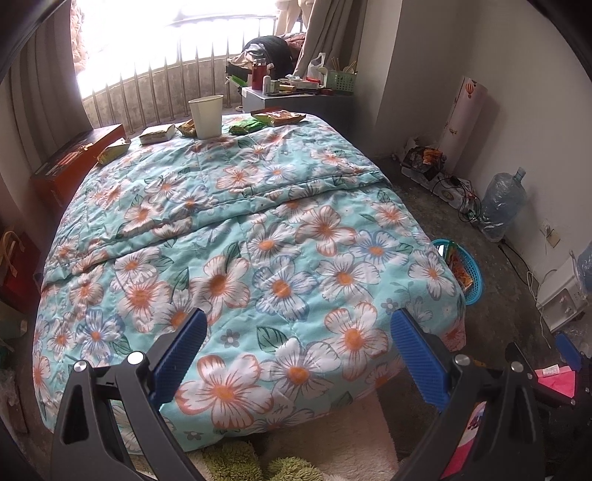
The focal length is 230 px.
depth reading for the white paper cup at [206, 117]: 353 millimetres
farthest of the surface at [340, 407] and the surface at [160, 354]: the surface at [340, 407]
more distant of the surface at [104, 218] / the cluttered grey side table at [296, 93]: the cluttered grey side table at [296, 93]
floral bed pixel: [237, 237]
